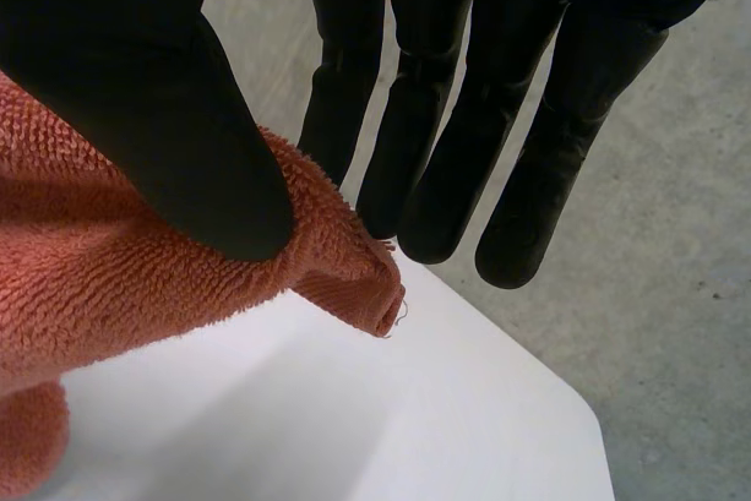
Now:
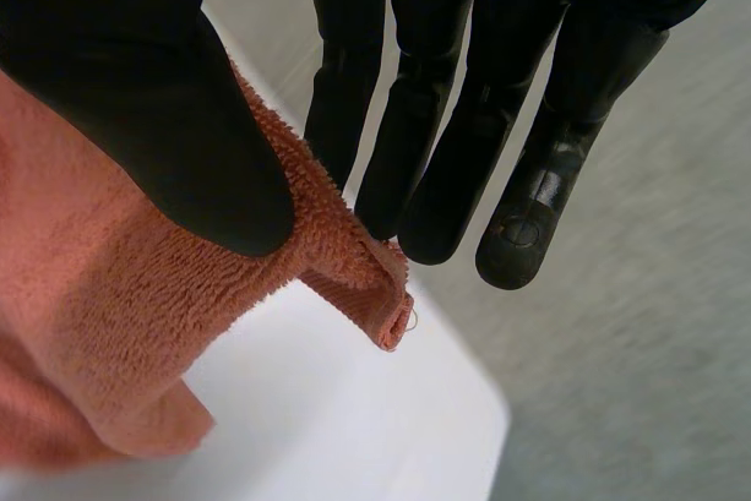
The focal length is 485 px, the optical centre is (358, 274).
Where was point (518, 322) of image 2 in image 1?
[577, 306]
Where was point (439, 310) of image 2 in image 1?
[483, 315]
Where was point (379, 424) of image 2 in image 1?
[472, 447]
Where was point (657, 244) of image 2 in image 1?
[712, 177]
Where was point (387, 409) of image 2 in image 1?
[475, 429]
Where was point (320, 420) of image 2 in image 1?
[407, 454]
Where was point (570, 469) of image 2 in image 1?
[680, 463]
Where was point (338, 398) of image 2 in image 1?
[418, 424]
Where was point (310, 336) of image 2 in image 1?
[363, 357]
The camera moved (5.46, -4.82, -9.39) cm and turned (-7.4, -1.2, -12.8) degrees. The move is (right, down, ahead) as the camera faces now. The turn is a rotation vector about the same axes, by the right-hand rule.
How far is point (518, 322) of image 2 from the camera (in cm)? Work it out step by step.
In image 1: (577, 306)
Lens distortion: small
With the camera's turn undone = (577, 306) rotated by (7.4, 1.2, 12.8) degrees = (582, 293)
Shift in x = 582 - 518 = 64 px
Pixels from centre = 582 - 358 = 224 px
Depth = (focal length * move right - pixels from centre * move ahead) / shift = (485 * 5.46 - 224 * (-9.39)) / 64 = (2648.1 - (-2103.36)) / 64 = 4751.46 / 64 = 74.2 cm
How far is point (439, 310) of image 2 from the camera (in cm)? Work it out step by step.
In image 1: (483, 315)
Lens distortion: small
With the camera's turn undone = (483, 315) rotated by (7.4, 1.2, 12.8) degrees = (488, 281)
Shift in x = 488 - 439 = 49 px
Pixels from centre = 488 - 358 = 130 px
Depth = (focal length * move right - pixels from centre * move ahead) / shift = (485 * 5.46 - 130 * (-9.39)) / 49 = (2648.1 - (-1220.7)) / 49 = 3868.8 / 49 = 79.0 cm
